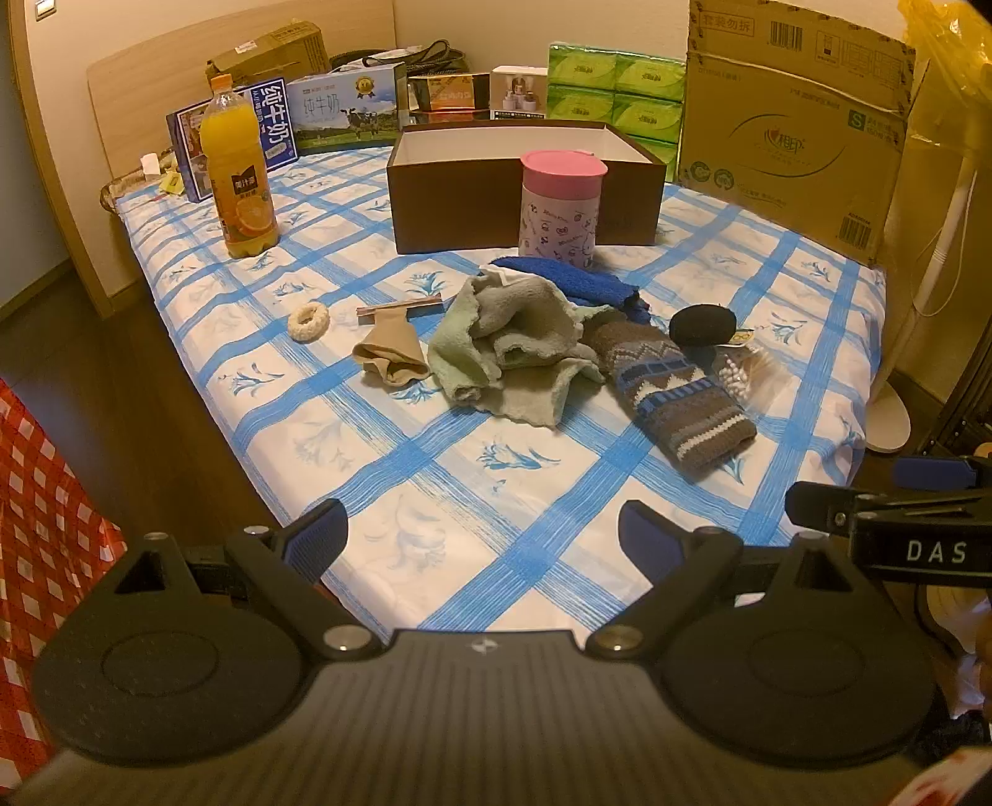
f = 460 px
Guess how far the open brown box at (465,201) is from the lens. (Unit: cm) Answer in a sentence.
Seen from the camera, the open brown box at (465,201) lies at a depth of 51.1 centimetres.
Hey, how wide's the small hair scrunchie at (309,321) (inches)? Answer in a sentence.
The span of the small hair scrunchie at (309,321) from edge to edge is 1.9 inches.
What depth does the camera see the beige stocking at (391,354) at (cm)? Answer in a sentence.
Along the camera's viewing axis, the beige stocking at (391,354) is 38.2 centimetres out.
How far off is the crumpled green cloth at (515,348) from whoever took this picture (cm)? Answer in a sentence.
The estimated depth of the crumpled green cloth at (515,348) from the camera is 34.5 centimetres.
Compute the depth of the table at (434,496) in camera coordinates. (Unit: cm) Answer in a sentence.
The z-distance from the camera to the table at (434,496) is 30.9 centimetres.
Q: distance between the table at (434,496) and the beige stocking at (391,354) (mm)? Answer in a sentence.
From the table at (434,496) to the beige stocking at (391,354) it is 134 millimetres.
